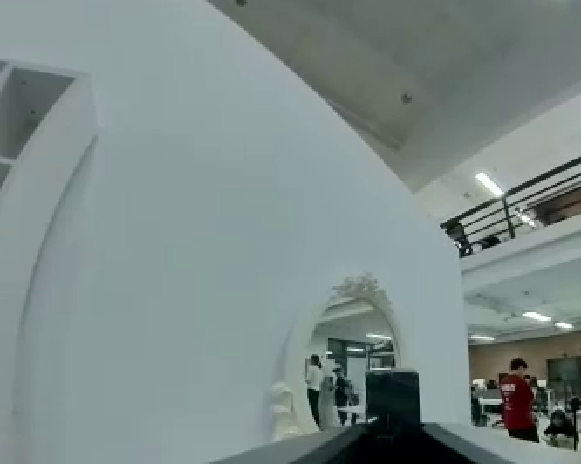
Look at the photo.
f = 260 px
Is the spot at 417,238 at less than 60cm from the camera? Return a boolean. False
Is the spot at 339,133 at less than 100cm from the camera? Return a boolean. False
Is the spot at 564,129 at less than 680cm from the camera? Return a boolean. True
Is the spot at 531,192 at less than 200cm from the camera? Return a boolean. False
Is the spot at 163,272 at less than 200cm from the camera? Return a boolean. True
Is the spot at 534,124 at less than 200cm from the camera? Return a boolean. False
